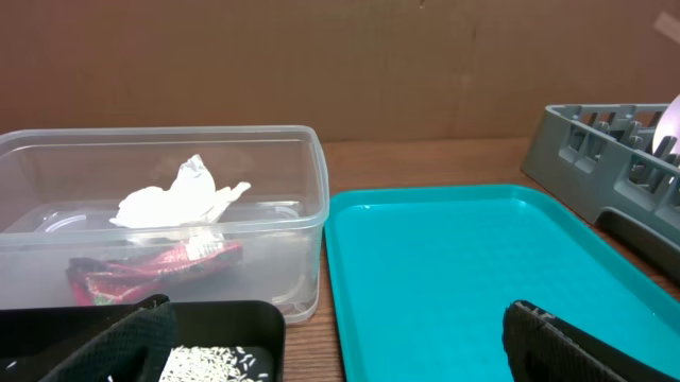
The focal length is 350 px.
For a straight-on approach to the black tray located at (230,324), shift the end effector 8 cm to the left and 13 cm down.
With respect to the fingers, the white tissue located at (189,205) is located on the left.
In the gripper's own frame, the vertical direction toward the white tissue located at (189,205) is down.
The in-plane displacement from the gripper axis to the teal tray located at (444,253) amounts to 11 cm to the right and 15 cm down.
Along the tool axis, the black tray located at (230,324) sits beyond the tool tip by 11 cm.
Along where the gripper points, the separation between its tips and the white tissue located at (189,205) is 23 cm.
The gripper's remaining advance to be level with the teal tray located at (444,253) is 24 cm.
